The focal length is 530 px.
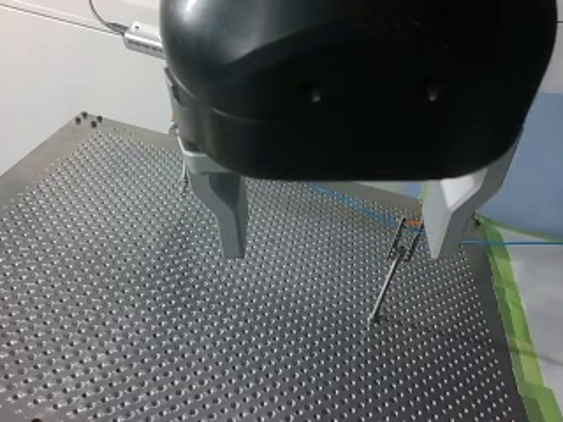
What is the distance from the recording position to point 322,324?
0.708m

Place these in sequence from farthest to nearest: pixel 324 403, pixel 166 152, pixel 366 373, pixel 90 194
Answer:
pixel 166 152
pixel 90 194
pixel 366 373
pixel 324 403

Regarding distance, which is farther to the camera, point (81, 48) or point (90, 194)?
point (81, 48)

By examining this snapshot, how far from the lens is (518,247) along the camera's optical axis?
1.001 m

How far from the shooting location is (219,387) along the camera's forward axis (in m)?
0.587

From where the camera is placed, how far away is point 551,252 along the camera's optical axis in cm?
101.5

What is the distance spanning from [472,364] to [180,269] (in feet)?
1.358

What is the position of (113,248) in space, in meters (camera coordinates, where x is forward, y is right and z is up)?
(0.746, -0.232, -0.053)

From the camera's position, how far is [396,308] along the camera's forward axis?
2.524ft

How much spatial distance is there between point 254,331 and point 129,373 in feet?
0.527

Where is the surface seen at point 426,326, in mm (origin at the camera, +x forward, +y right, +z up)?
(750, 206, -164)

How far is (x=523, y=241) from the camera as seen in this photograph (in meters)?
1.023

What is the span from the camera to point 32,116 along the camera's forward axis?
5.136ft

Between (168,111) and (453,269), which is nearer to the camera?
(453,269)

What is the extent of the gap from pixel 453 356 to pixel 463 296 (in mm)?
146

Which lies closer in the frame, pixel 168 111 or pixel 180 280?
pixel 180 280

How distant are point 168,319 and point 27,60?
3.672 feet

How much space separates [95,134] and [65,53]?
0.581m

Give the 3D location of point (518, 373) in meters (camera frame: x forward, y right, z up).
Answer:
(0.708, 0.319, -0.219)

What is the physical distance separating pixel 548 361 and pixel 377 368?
0.896 ft

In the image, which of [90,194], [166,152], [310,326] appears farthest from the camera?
[166,152]

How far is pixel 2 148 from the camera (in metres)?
1.634

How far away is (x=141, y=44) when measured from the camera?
698mm
